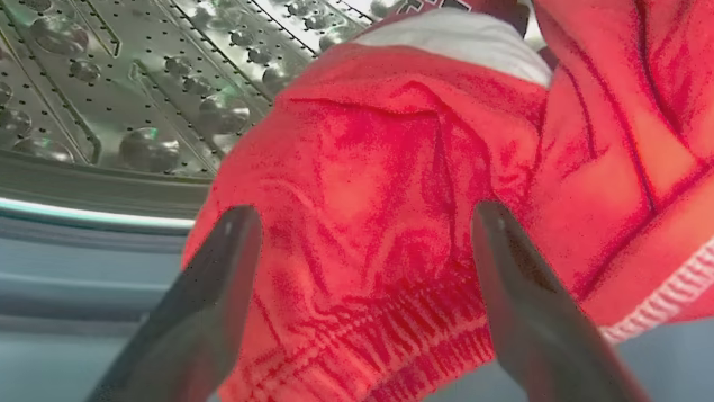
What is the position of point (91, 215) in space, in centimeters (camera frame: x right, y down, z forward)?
(-7.8, 0.4, 16.3)

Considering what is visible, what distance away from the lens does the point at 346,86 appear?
0.435 ft

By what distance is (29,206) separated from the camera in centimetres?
15.5

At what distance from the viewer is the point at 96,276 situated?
0.503ft

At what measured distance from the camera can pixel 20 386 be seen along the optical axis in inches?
5.16

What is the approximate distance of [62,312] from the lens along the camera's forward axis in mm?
144

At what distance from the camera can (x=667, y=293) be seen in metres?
0.10

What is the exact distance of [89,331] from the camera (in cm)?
14.5

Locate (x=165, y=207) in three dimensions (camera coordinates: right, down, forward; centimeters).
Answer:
(-6.0, 0.2, 17.3)

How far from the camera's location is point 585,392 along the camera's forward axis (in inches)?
2.68

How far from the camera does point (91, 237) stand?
0.16 meters
